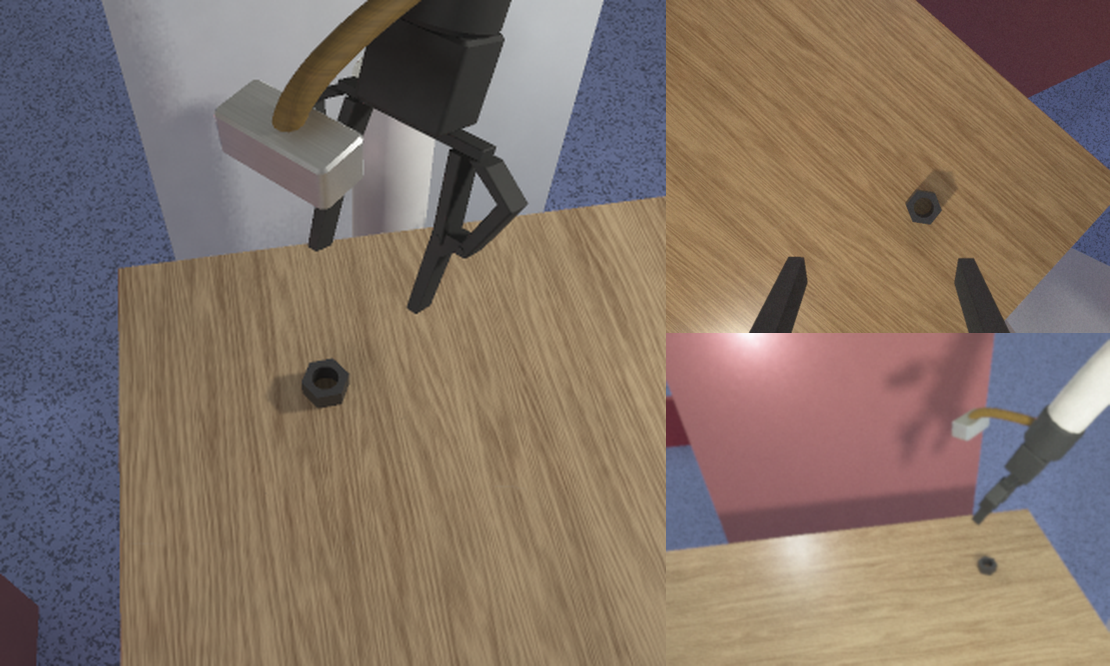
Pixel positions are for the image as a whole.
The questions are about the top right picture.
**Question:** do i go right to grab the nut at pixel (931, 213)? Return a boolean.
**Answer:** True

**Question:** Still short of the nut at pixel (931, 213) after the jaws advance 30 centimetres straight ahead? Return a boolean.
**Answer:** False

